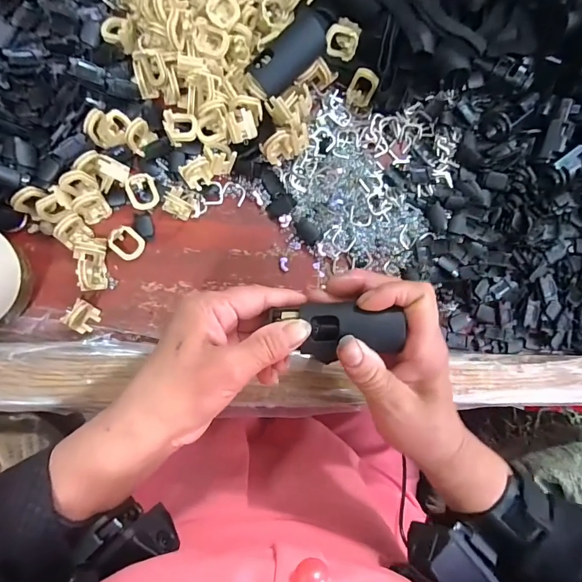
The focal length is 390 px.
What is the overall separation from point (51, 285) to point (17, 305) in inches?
1.01

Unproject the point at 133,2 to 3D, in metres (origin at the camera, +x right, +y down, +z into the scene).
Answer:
(-0.123, -0.224, 0.315)

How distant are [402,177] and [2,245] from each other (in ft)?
0.996

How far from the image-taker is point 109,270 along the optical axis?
302mm

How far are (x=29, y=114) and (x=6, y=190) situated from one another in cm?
5.5

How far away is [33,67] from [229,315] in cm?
23.7

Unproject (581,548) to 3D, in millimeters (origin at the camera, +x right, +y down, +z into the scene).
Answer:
(180, 159, 230)

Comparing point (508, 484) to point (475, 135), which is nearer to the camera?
point (508, 484)

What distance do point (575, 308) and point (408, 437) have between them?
233 millimetres

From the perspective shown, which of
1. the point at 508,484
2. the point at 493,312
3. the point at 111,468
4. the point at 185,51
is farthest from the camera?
the point at 493,312

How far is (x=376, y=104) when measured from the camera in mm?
340

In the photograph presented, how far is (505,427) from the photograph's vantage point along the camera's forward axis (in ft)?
1.381

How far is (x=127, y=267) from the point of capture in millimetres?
303

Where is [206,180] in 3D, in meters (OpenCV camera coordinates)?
(-0.067, -0.087, 0.315)

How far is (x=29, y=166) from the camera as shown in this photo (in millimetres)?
280

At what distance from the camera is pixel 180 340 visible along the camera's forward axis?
197 mm

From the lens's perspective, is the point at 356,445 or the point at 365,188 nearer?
the point at 365,188

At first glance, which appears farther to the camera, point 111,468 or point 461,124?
point 461,124

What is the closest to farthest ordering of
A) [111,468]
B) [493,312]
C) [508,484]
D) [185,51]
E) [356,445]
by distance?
1. [111,468]
2. [508,484]
3. [185,51]
4. [493,312]
5. [356,445]

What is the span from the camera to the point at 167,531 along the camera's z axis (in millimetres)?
215

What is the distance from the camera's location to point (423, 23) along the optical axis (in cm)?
31.0

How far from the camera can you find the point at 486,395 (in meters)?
0.325

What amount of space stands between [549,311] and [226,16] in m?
0.358
